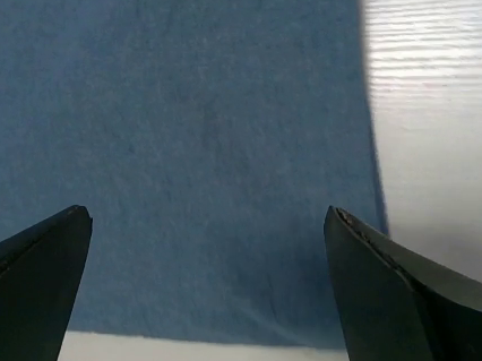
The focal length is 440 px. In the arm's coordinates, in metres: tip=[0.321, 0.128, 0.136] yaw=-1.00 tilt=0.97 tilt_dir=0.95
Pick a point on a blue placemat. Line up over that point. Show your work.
Blue placemat: at (140, 57)
Where the gripper would land: (308, 196)
Gap right in the image ~ -0.114 m
Gap up in the image ~ 0.089 m
Image right, in the arm's axes = (cos(yaw), sin(yaw)) = (cos(-1.00), sin(-1.00)) = (0.540, -0.841)
Image up, in the arm's axes = (-sin(yaw), cos(yaw)) = (0.841, 0.540)
Move = gap right * image right + gap up * image up = -0.114 * (0.540, -0.841) + 0.089 * (0.841, 0.540) = (0.013, 0.144) m
New position = tip + move = (0.321, 0.128) + (0.013, 0.144) = (0.334, 0.272) m
Length of the move = sqrt(0.013**2 + 0.144**2) = 0.145 m
Lined up before moving (within 0.02 m)? 0.145 >= 0.02, so no
